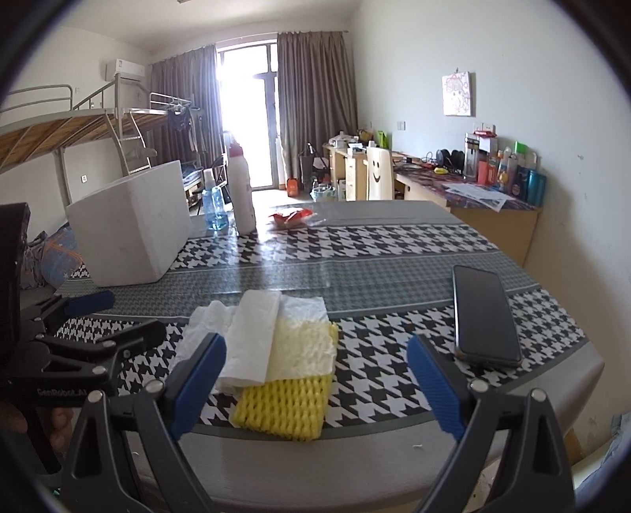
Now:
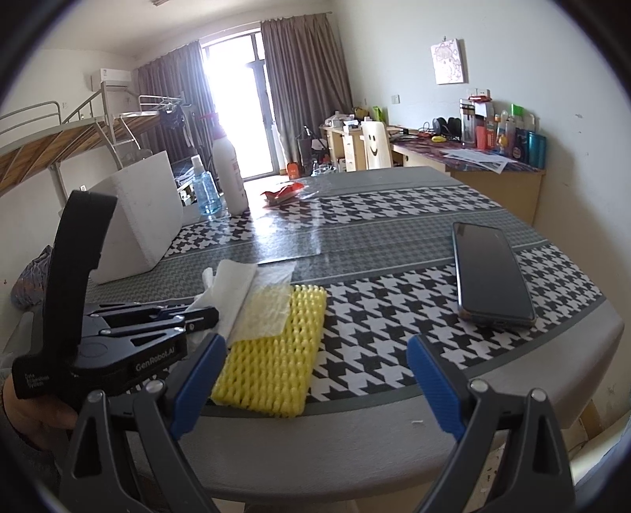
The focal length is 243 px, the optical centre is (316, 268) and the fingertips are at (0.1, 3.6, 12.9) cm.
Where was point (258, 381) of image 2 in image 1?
[278, 407]
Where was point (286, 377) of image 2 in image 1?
[306, 405]
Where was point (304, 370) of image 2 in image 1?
[321, 400]
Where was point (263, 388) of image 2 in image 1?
[283, 414]
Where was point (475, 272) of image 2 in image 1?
[471, 314]
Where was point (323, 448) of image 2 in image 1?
[337, 467]
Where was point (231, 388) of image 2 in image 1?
[252, 414]
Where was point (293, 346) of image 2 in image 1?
[310, 377]
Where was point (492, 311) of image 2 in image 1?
[484, 352]
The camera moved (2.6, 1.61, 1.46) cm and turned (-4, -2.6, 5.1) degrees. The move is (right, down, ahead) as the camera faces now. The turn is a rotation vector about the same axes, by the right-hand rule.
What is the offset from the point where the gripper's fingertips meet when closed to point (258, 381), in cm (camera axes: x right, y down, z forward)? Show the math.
Match in image 1: (278, 407)
Lens distortion: large, but it mostly cancels out here
Without the rotation = (278, 407) rotated by (4, 2.6, -5.1) degrees = (302, 387)
Parallax in x = 302 - 258 = 44 px
Pixels from centre = 302 - 316 = -14 px
Depth = (focal length · move right - pixels from centre · move ahead) / parallax = (243 · 2.6 - (-14) · 1.46) / 44 = (631.8 - (-20.44)) / 44 = 652.24 / 44 = 14.8 cm
Right of the camera ≈ -3.9 cm
Down from the camera ≈ 7.6 cm
Offset = (right, down, depth) - fingertips = (-3.9, 7.6, 14.8) - (0.1, 3.6, 12.9) = (-4.0, 4.0, 1.9) cm
Between the fingers? no
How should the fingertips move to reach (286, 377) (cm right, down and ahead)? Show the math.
Match in image 1: (306, 405)
Lens distortion: large, but it mostly cancels out here
Without the rotation = (306, 405) rotated by (4, 2.6, -5.1) degrees = (328, 383)
Parallax in x = 328 - 286 = 42 px
Pixels from centre = 328 - 316 = 12 px
Depth = (focal length · move right - pixels from centre · move ahead) / parallax = (243 · 2.6 - 12 · 1.46) / 42 = (631.8 - 17.52) / 42 = 614.28 / 42 = 14.6 cm
Right of the camera ≈ -1.9 cm
Down from the camera ≈ 7.0 cm
Offset = (right, down, depth) - fingertips = (-1.9, 7.0, 14.6) - (0.1, 3.6, 12.9) = (-2.0, 3.4, 1.7) cm
Between the fingers? no
